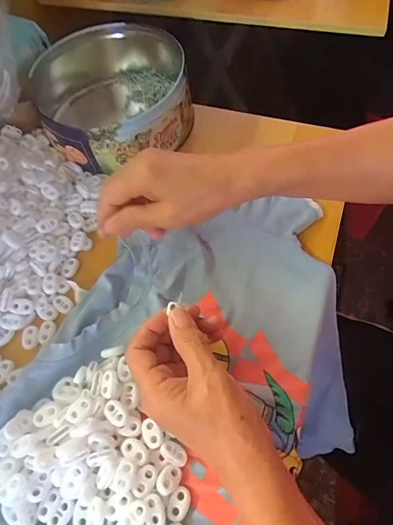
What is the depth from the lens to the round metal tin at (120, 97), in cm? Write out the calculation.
Edge pixels: (26, 91), (190, 91)
True span across the line of sight: about 20.9 cm
Span in the image = 190 - 26 = 164 px
Focal length: about 370 px
Depth = focal length * true span / span in the image = 370 * 20.9 / 164 = 47.2 cm
